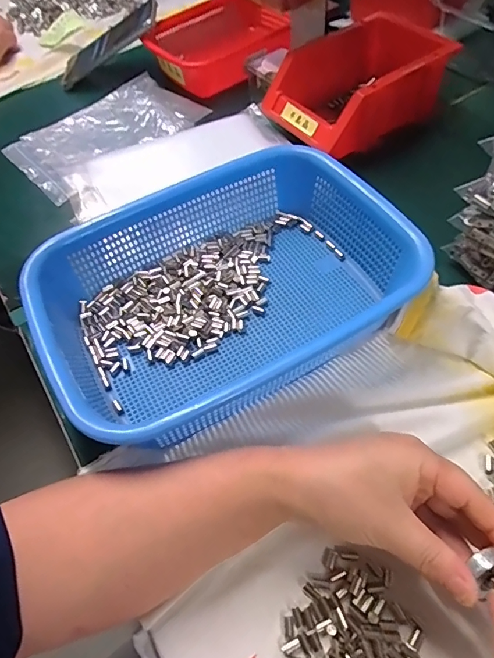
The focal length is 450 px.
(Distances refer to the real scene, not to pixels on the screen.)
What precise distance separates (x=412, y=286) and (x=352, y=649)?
0.764ft

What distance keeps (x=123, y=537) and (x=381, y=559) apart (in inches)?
6.49

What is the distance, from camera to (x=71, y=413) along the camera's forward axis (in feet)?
0.902

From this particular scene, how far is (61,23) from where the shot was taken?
732mm

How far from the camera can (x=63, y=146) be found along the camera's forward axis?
576 mm

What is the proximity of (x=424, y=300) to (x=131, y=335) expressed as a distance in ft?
0.799

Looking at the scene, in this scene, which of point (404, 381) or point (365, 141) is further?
point (365, 141)

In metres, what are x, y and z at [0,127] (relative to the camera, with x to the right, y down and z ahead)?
(-0.370, -0.304, 0.672)

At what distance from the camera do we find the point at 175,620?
28.1 centimetres

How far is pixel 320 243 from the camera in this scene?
441 mm

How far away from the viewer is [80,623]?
0.255 metres

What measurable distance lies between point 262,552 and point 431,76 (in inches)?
20.04

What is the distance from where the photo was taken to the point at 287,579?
29.0 cm

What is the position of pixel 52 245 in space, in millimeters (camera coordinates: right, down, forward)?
(-160, -69, 368)

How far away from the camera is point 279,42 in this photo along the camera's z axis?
0.606m

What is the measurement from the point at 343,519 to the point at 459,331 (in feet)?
0.623

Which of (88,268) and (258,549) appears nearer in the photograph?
(258,549)

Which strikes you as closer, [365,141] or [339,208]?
[339,208]

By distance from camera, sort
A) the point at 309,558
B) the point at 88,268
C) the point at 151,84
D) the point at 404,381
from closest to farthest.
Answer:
the point at 309,558, the point at 404,381, the point at 88,268, the point at 151,84

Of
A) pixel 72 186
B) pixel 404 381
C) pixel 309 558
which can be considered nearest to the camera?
pixel 309 558

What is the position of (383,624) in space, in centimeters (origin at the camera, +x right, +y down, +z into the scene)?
(8.2, 17.9, 27.3)

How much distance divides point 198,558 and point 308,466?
86 millimetres

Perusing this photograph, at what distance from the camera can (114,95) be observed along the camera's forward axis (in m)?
0.622
